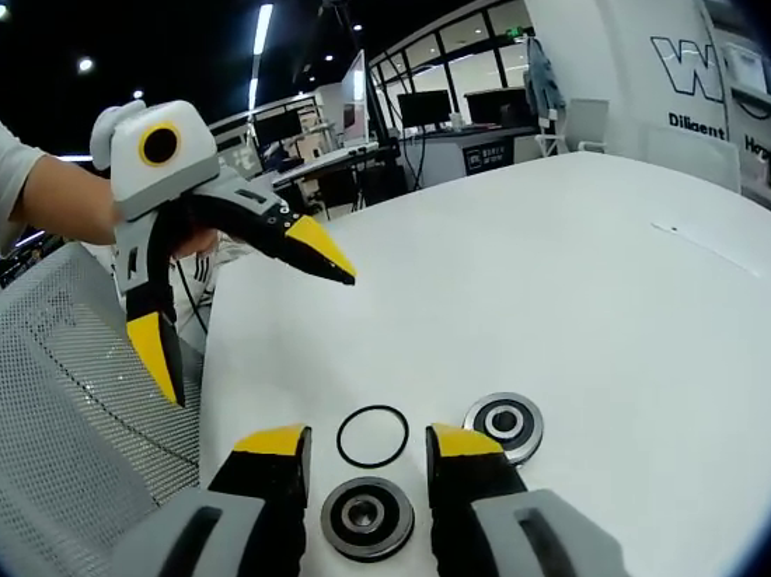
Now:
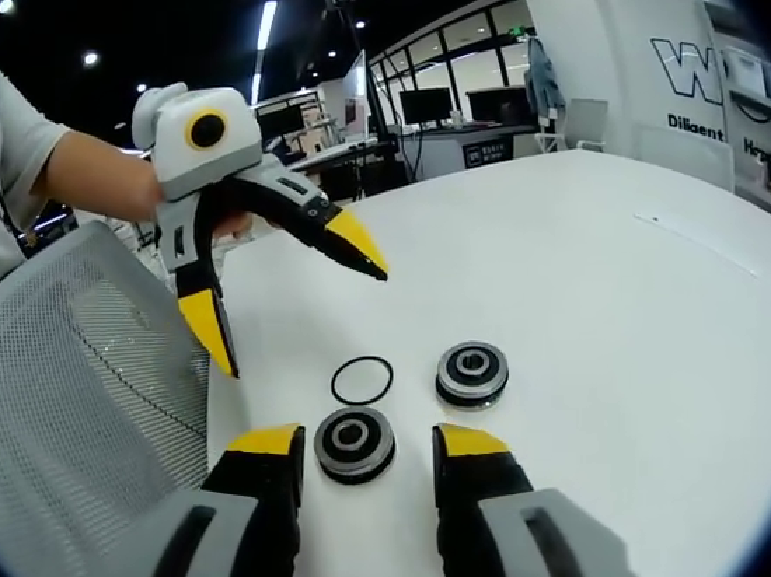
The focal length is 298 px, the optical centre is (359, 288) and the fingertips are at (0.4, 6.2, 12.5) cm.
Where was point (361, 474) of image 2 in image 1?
[375, 556]
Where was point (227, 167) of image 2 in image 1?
[184, 182]
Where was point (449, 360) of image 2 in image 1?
[476, 417]
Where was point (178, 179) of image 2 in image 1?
[134, 198]
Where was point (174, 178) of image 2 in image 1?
[130, 197]
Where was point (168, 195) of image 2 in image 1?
[126, 215]
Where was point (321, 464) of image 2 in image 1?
[330, 542]
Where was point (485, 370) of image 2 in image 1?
[518, 432]
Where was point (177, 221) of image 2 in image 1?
[133, 242]
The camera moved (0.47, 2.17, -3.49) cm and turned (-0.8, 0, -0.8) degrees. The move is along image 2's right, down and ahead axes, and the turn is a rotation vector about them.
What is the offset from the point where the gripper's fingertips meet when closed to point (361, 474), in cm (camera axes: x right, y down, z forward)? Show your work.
Same point in image 1: (375, 556)
Lens distortion: too large to triangulate
Depth ~ 12.4 cm
Right of the camera ~ 0.1 cm
Down from the camera ~ 9.0 cm
Offset = (right, down, depth) - fingertips = (0.1, 9.0, 12.4) - (0.4, 6.2, 12.5) = (-0.3, 2.8, -0.1) cm
Would the fingertips close on that exact spot? no
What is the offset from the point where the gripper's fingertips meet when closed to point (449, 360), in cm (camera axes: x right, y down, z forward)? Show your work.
Same point in image 1: (476, 417)
Lens distortion: too large to triangulate
Depth ~ 16.8 cm
Right of the camera ~ 5.3 cm
Down from the camera ~ 4.3 cm
Offset = (right, down, depth) - fingertips = (5.3, 4.3, 16.8) - (0.4, 6.2, 12.5) = (4.9, -1.9, 4.3) cm
Would the fingertips close on that exact spot? no
